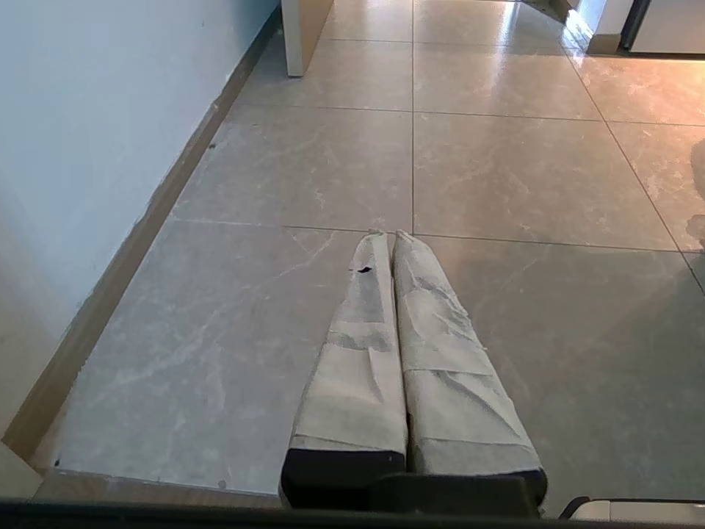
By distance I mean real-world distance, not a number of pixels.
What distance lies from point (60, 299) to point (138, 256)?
0.244 meters

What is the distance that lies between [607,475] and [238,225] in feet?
2.910

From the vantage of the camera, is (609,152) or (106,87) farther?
(609,152)

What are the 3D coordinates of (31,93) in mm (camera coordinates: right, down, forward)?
(-488, -259, 715)

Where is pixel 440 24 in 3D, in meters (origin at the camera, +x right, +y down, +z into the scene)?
(0.390, -1.073, 2.155)

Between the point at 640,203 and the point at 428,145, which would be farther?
the point at 428,145

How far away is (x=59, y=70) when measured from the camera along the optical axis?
2.541 feet

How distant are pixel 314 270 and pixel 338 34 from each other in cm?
142.8

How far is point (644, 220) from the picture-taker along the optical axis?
1.170 metres

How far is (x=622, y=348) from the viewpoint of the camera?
89.8 cm

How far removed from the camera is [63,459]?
72.8 cm

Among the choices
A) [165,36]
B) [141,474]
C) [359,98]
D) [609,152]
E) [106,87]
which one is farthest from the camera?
[359,98]

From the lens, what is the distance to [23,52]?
27.34 inches

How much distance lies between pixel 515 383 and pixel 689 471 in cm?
27.6

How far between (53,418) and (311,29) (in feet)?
5.209

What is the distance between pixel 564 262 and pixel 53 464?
1038 millimetres

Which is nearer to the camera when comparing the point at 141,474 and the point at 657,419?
the point at 141,474

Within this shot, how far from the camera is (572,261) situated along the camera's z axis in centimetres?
106.6

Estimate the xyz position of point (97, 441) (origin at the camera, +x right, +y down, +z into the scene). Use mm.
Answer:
(-410, 285, 751)

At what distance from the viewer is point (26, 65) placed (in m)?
0.702

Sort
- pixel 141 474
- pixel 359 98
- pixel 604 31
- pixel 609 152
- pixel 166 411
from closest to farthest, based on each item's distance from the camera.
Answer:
1. pixel 141 474
2. pixel 166 411
3. pixel 609 152
4. pixel 359 98
5. pixel 604 31

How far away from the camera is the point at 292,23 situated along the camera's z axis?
5.206 feet

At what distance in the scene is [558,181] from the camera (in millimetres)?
1285
